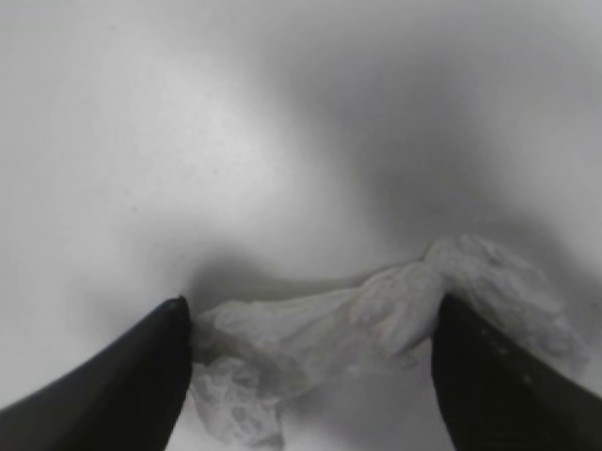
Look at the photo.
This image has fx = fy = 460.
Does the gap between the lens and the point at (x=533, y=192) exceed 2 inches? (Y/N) Y
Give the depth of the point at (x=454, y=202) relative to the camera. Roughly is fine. 5 inches
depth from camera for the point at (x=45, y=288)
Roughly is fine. 5 inches
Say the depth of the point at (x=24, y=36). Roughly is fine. 4 inches
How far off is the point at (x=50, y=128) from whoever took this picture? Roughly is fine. 5 inches
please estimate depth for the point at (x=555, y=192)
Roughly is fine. 5 inches
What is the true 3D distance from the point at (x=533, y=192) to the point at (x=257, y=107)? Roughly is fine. 3 inches
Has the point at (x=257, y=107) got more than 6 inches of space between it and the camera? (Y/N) N
